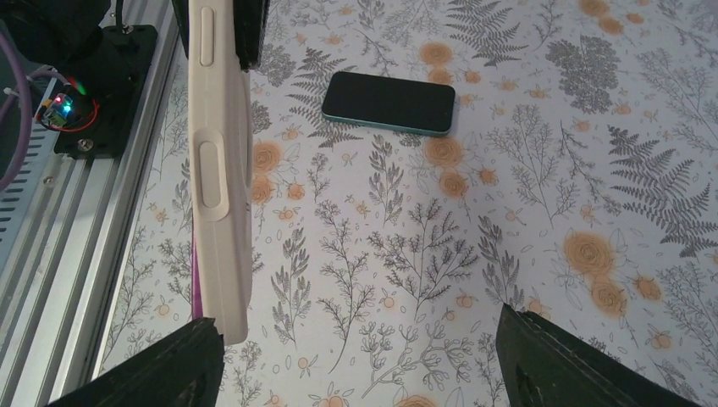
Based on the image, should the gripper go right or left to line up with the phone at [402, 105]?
right
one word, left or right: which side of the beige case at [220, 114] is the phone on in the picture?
right
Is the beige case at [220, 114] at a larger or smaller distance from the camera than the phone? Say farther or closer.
closer
